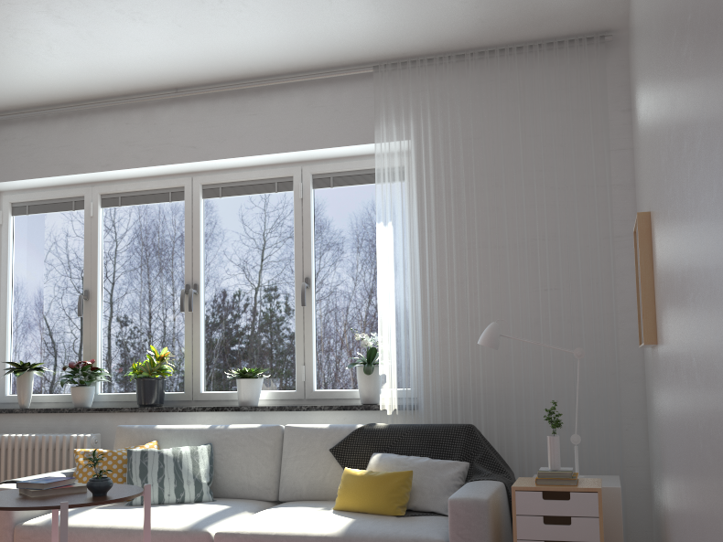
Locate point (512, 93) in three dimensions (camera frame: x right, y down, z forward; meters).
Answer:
(0.83, -0.97, 4.47)

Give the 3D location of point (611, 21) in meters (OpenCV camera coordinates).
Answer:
(1.30, -1.29, 4.26)

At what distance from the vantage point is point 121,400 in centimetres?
527

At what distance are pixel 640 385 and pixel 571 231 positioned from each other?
2.86 feet

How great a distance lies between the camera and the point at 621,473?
4086 millimetres

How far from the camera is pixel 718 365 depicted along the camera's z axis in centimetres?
148

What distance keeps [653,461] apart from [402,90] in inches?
94.6

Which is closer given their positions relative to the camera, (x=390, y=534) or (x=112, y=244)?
(x=390, y=534)

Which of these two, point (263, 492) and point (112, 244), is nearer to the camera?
point (263, 492)

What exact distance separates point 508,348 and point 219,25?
2.26 meters

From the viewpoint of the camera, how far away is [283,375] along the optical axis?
501 centimetres

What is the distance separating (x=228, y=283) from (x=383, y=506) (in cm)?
208

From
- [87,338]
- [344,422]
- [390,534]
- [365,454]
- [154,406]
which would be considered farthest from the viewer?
[87,338]

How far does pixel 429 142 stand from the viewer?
4565 millimetres

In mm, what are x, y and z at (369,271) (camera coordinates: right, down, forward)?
(47, 1, 4934)

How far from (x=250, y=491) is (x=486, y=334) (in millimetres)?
1523

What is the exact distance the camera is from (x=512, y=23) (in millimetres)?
4262

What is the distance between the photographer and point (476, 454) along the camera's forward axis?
158 inches

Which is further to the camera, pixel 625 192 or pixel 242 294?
pixel 242 294

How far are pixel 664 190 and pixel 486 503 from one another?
1.46 metres

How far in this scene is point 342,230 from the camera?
16.5 ft

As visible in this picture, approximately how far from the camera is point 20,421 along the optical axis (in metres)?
5.22

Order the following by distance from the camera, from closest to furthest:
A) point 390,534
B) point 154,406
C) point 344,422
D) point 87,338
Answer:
point 390,534 → point 344,422 → point 154,406 → point 87,338
